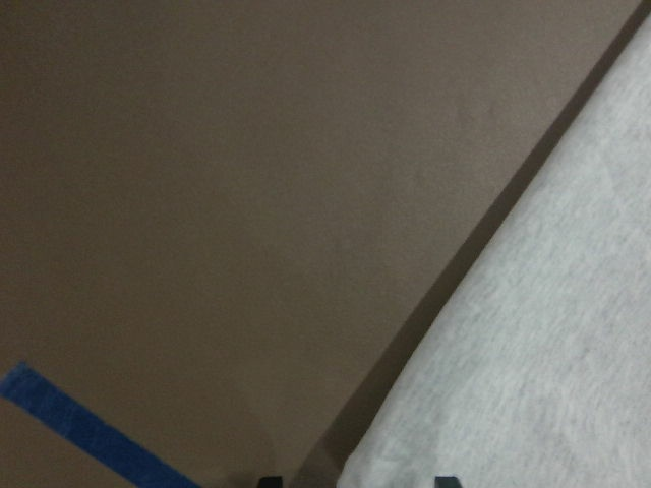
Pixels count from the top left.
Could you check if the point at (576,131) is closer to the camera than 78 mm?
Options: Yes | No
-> No
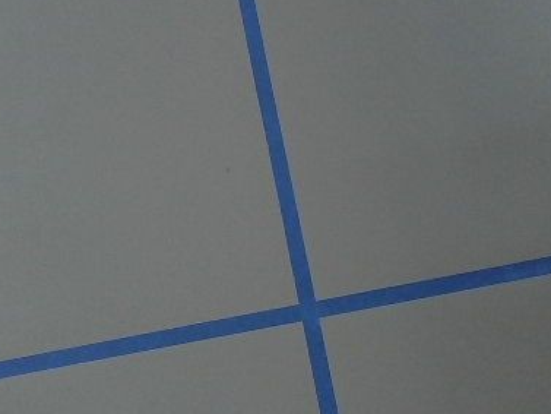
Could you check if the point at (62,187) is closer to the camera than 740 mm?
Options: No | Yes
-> Yes
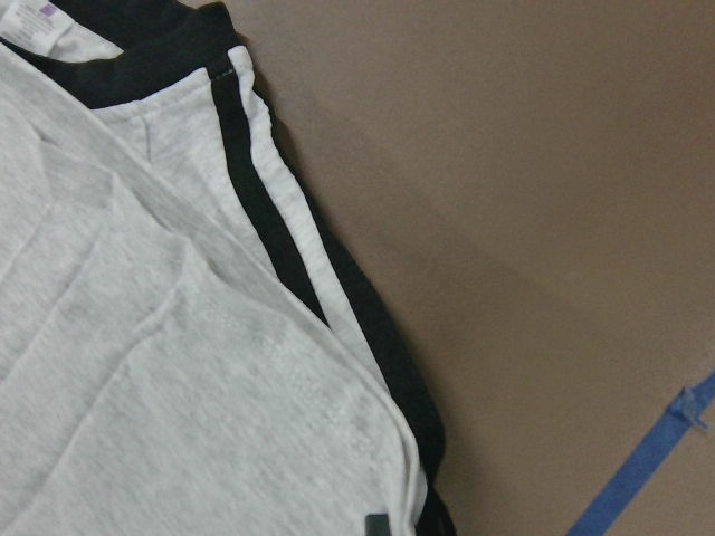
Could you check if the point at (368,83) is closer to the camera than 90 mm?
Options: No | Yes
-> No
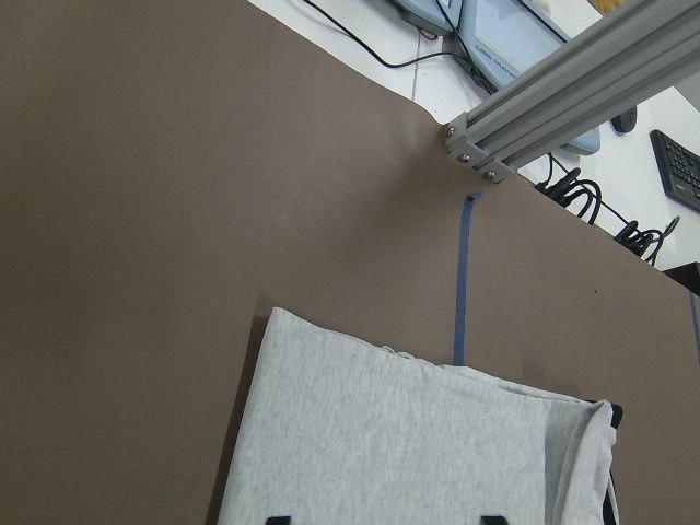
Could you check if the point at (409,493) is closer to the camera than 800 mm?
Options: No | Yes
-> Yes
